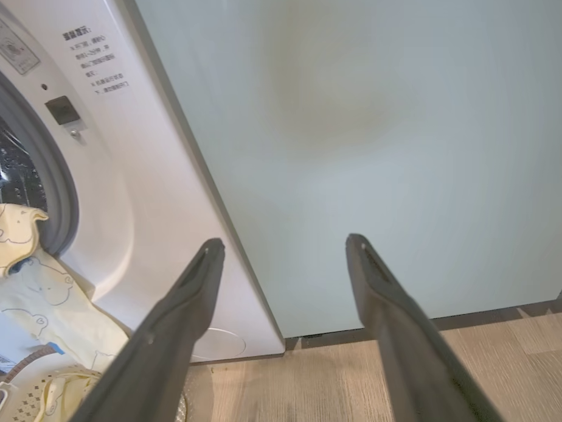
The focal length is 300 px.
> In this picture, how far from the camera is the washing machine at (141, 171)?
The camera is 11.2 inches from the washing machine at (141, 171).
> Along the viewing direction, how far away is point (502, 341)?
It's about 19.0 inches away.
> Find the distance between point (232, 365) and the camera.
Roughly 21.8 inches from the viewpoint.
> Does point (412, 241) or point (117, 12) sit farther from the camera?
Looks like point (412, 241).
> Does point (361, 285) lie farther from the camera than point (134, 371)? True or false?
true
